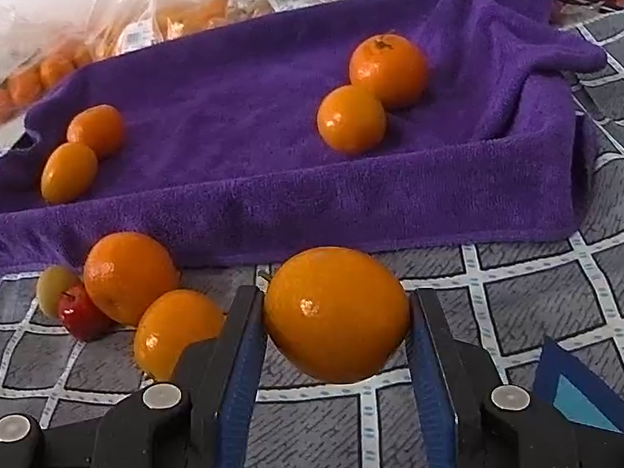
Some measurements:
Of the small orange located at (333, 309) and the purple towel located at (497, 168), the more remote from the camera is the purple towel.
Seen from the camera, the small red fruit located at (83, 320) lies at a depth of 187 millimetres.
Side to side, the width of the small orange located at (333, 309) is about 30 millimetres.
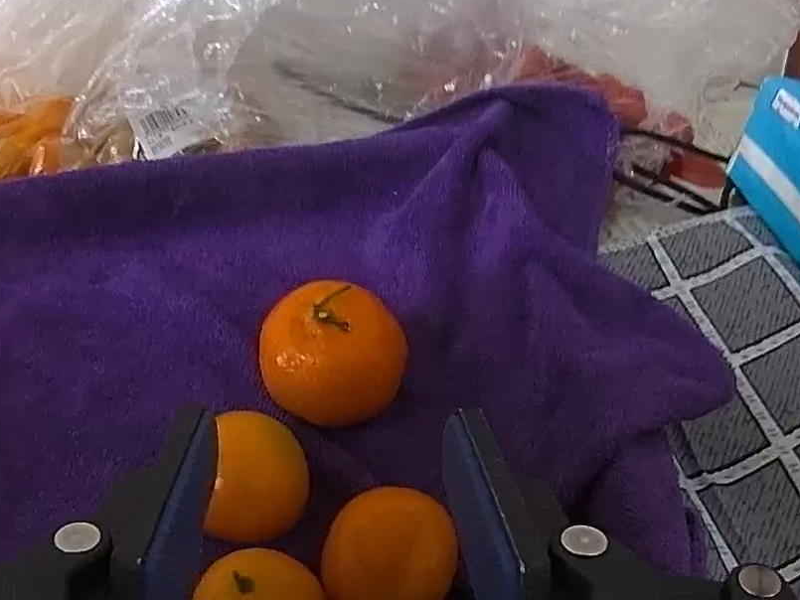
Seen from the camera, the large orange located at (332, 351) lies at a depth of 161 millimetres.
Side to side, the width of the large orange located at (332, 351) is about 41 millimetres.
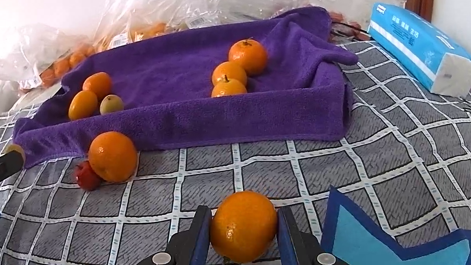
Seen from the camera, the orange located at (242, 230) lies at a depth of 98 millimetres.
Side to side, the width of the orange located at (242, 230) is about 28 millimetres.
